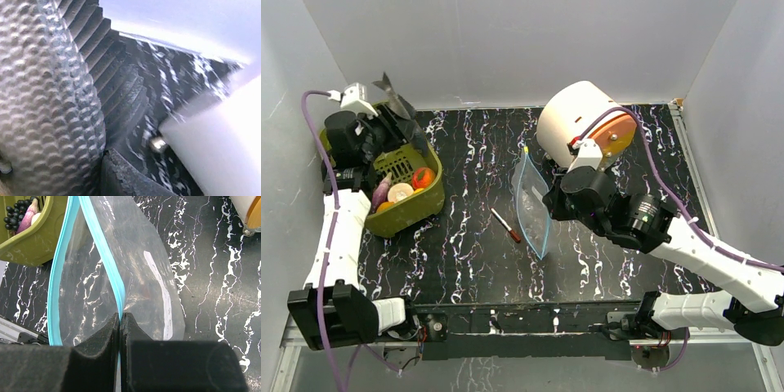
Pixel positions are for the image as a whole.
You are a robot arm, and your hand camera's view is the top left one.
the grey fish at x=38, y=61 ↔ the point at x=167, y=15 distance	63.2 cm
depth reading for the grey fish at x=38, y=61	11.4 cm
the point at x=111, y=65 depth	13.3 cm
the point at x=111, y=65 to the point at x=163, y=90 straight line	57.7 cm
